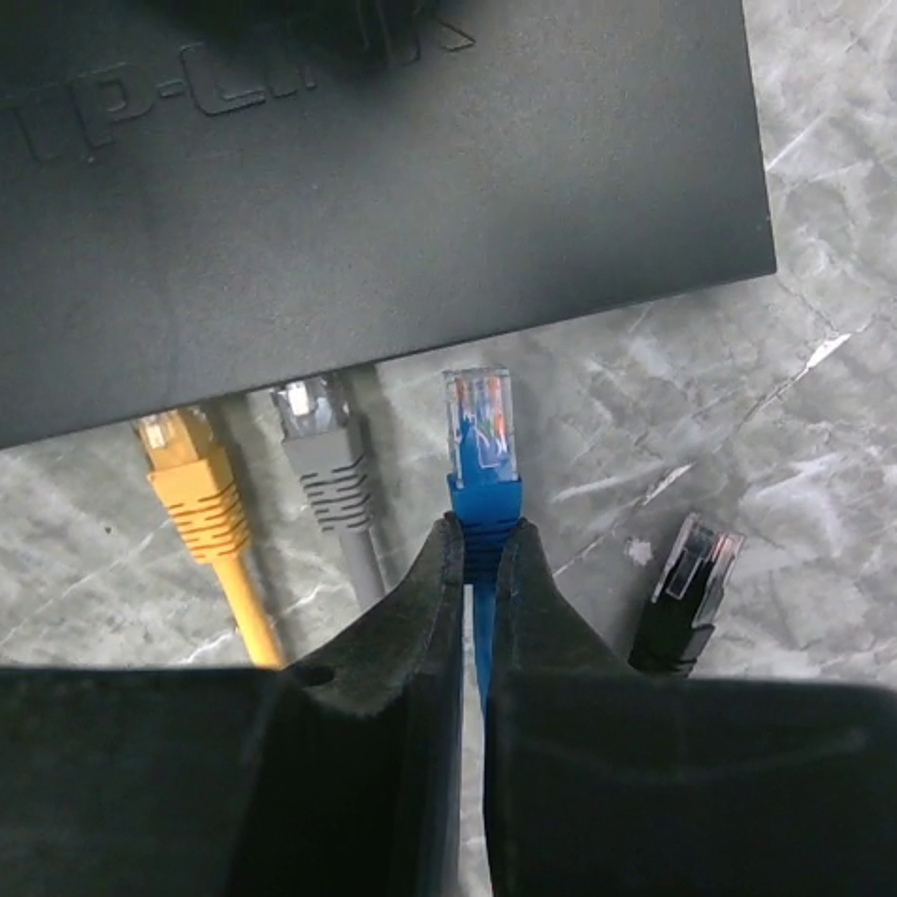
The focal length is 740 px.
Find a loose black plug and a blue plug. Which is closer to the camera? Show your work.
Loose black plug: pixel (688, 585), depth ~ 15.4 cm
Blue plug: pixel (481, 423), depth ~ 13.3 cm
Compare the depths: 13.3 < 15.4
Closer to the camera: blue plug
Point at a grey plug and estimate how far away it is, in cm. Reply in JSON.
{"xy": [319, 441], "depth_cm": 14.0}
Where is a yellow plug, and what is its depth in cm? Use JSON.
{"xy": [179, 462], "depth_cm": 14.3}
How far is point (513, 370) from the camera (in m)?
0.152
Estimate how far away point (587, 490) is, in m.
0.158
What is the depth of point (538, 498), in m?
0.159
